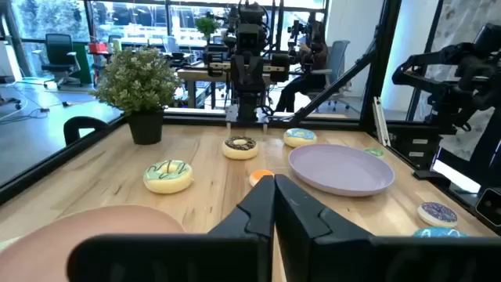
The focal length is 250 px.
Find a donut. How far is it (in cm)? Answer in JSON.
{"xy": [167, 178], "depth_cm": 40.6}
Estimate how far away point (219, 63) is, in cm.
57.6
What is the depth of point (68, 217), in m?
0.309
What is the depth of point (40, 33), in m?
3.827
